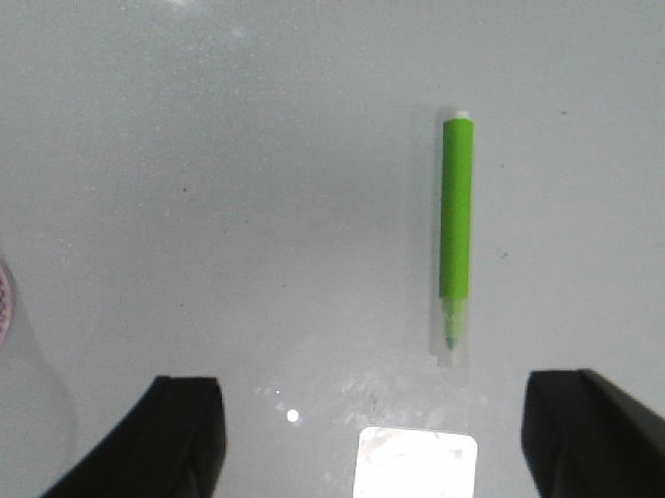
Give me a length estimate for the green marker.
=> 123 mm
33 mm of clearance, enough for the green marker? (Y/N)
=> Y
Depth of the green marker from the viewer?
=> 288 mm
